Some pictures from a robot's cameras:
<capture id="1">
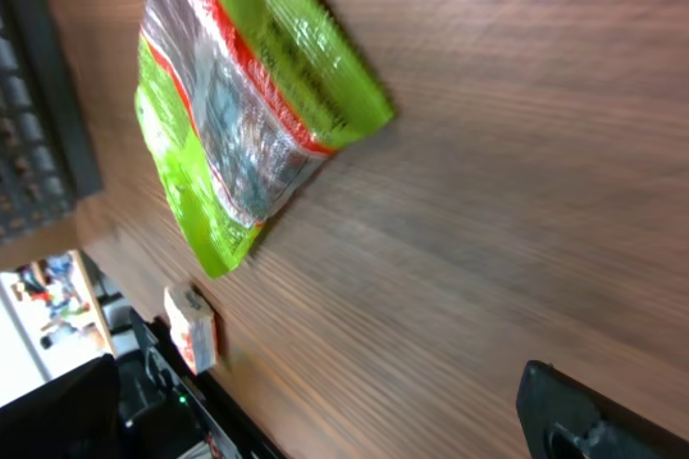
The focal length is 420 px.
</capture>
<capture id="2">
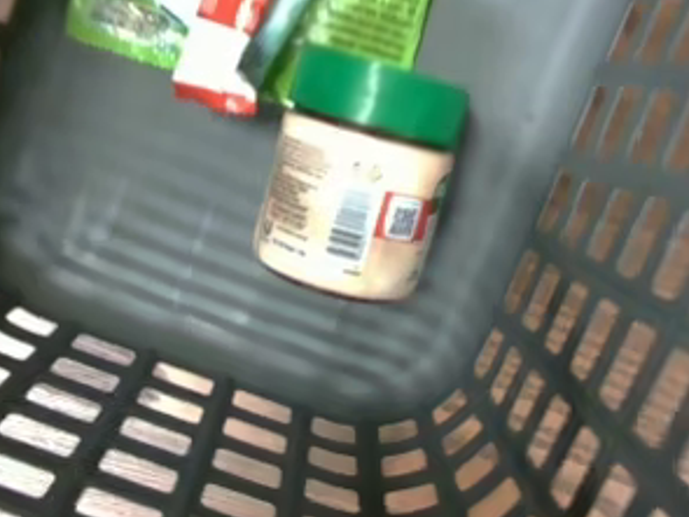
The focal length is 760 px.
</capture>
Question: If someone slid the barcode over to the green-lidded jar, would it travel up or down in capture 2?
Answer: Up

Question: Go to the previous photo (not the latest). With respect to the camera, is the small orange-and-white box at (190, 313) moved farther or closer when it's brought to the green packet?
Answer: Closer

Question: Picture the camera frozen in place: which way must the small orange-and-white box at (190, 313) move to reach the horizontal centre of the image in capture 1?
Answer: Right

